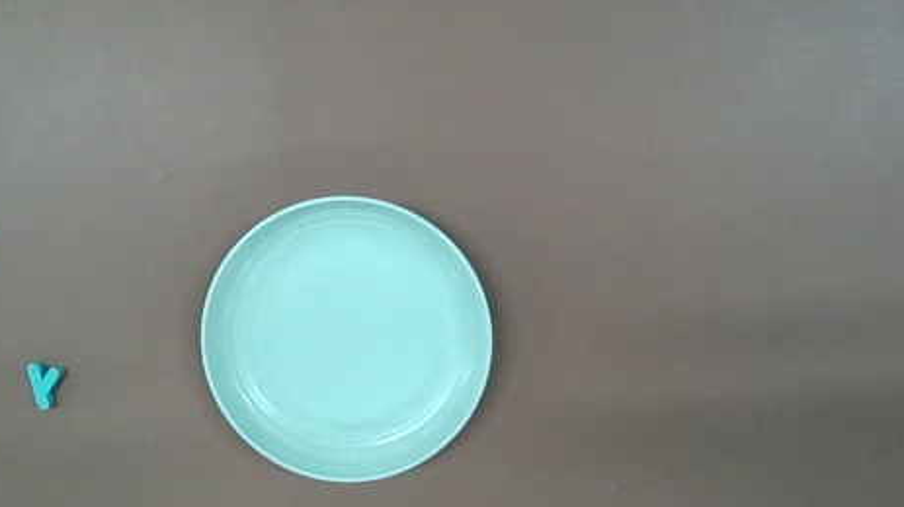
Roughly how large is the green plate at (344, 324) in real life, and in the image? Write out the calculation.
Actual size ≈ 19.9 cm
Edge pixels: (200, 339), (491, 339)
Size in pixels = 491 − 200 = 291 px
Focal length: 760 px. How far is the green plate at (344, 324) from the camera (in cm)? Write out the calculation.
Distance from the camera = focal length × actual size ÷ size in pixels = 760 × 19.9 ÷ 291 = 52.0 cm
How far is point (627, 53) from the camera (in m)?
0.509
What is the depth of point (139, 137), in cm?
52.8
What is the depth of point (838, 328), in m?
0.526
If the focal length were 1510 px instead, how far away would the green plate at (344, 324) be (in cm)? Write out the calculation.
Distance from the camera = focal length × actual size ÷ size in pixels = 1510 × 19.9 ÷ 291 = 103.3 cm
